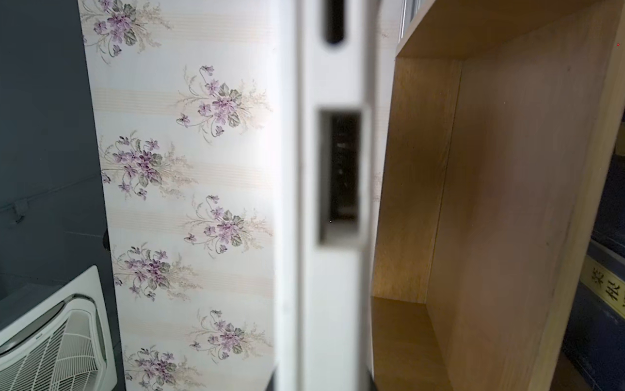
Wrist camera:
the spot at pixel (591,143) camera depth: 6.3 in
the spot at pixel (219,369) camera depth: 30.1 in
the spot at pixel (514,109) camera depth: 9.4 in
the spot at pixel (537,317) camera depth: 7.5 in
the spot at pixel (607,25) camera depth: 6.0 in
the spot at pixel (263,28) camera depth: 21.3 in
